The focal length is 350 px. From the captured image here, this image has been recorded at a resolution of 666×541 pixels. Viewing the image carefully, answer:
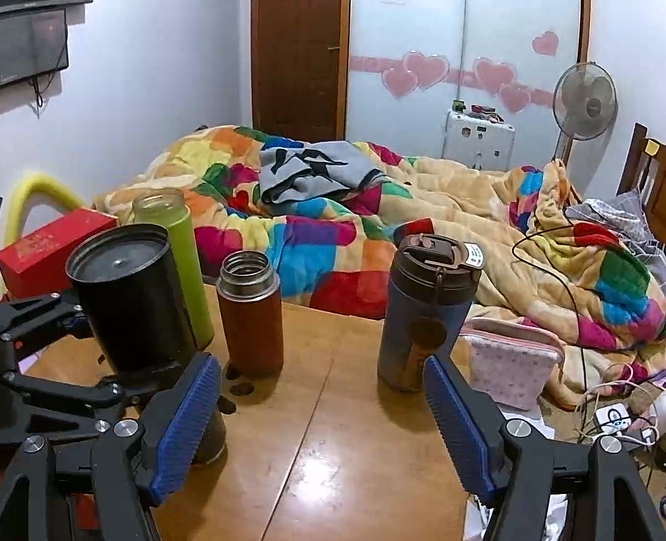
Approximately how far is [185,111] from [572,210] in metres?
2.209

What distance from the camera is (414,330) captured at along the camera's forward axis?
0.293 meters

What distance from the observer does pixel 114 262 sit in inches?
6.33

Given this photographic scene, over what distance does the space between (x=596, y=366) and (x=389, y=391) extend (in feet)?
1.664

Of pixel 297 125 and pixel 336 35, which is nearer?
pixel 336 35

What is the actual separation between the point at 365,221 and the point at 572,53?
2.032 meters

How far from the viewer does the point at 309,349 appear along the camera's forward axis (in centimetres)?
39.1

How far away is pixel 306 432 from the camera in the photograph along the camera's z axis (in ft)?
0.982

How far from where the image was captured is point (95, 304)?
140mm

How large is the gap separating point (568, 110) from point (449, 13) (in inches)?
36.33

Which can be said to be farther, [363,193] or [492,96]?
[492,96]

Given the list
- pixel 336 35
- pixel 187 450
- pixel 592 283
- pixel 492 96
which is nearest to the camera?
pixel 187 450

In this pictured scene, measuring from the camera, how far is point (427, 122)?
1.988m

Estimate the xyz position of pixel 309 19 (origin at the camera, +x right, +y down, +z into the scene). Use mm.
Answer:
(-159, -1962, 2187)

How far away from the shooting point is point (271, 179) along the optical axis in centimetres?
87.6

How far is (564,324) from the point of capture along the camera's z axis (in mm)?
574

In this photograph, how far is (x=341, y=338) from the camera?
409 millimetres

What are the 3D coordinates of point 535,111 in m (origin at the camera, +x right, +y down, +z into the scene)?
(1.274, -0.992, 1.726)

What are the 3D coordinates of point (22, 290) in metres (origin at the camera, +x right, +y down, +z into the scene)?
(-0.566, 0.035, 0.440)

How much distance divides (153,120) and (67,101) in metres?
0.659

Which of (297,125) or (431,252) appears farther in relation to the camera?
(297,125)

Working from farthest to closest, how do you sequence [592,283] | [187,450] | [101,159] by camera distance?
1. [101,159]
2. [592,283]
3. [187,450]

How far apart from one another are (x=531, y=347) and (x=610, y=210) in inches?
18.02
